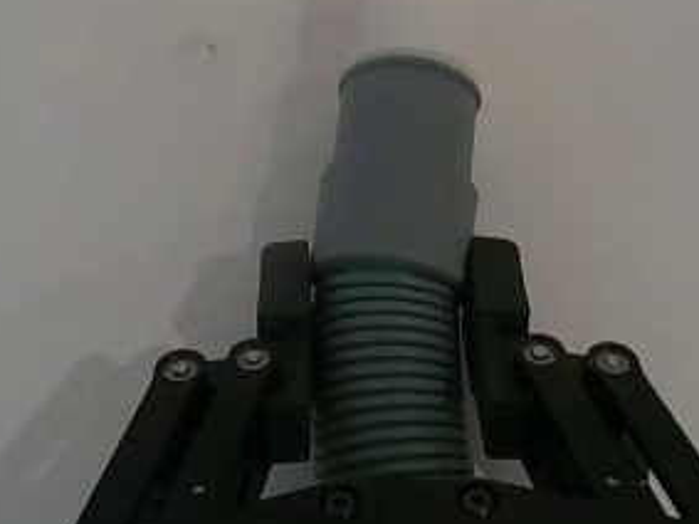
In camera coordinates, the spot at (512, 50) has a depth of 184 mm.
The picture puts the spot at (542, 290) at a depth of 168 mm.
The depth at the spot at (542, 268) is 169 mm.
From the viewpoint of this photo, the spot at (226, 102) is 185 mm away.
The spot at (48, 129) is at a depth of 180 mm.
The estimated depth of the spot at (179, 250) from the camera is 175 mm.
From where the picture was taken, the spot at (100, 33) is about 187 mm away.
